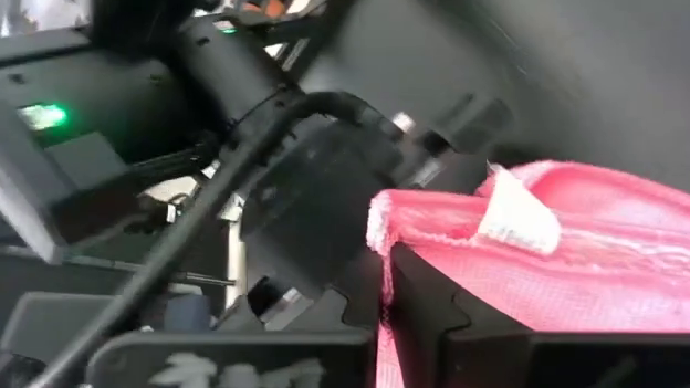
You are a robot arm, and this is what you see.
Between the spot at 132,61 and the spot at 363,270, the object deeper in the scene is the spot at 132,61.
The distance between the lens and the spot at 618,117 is 16.0 centimetres.
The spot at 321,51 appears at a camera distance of 43.4 centimetres.
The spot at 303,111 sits 12.0 centimetres from the camera.
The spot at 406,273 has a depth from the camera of 8.1 centimetres.
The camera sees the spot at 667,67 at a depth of 15.1 centimetres.
